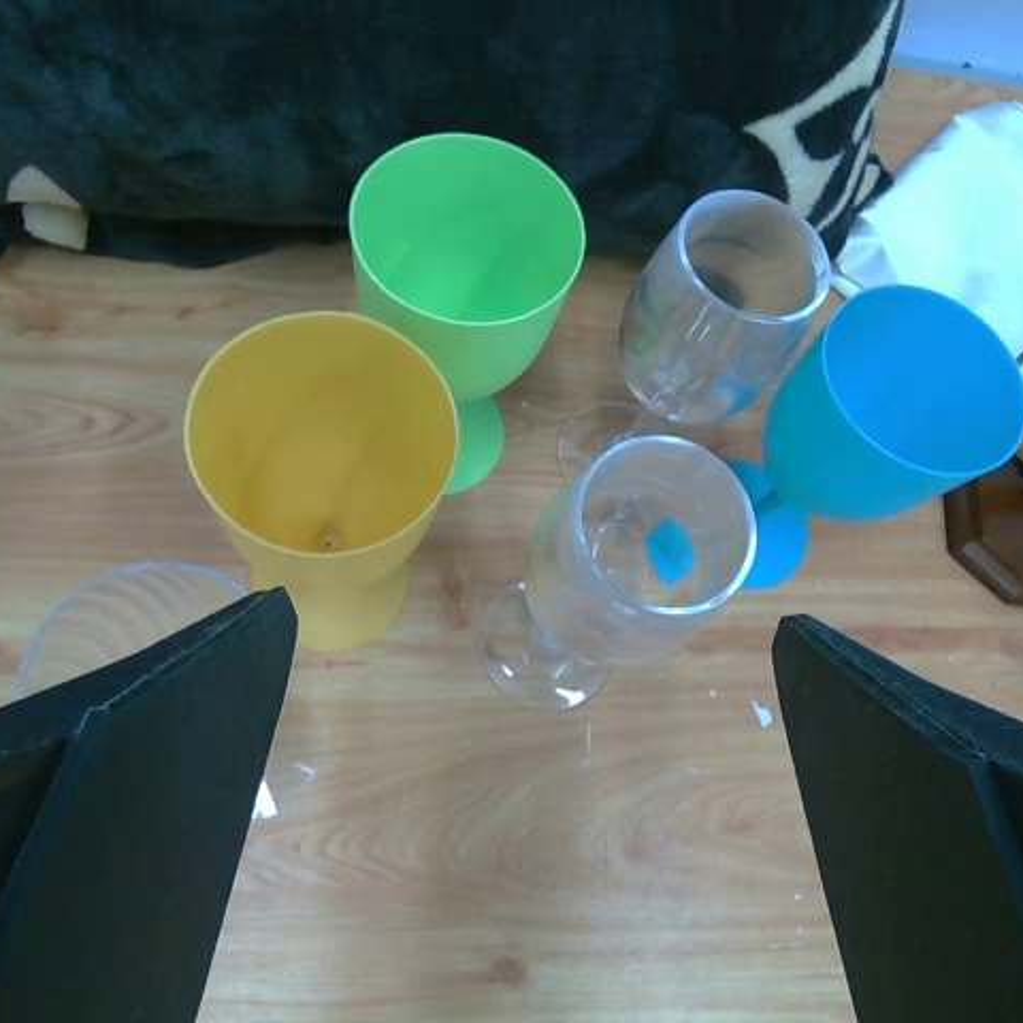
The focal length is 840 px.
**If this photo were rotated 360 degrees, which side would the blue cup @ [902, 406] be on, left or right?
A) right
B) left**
A)

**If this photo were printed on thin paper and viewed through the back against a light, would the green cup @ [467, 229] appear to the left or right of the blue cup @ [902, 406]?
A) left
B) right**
B)

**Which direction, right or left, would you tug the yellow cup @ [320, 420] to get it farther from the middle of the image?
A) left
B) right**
A)

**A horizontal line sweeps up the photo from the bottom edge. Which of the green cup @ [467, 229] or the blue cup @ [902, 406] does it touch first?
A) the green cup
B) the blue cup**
B)

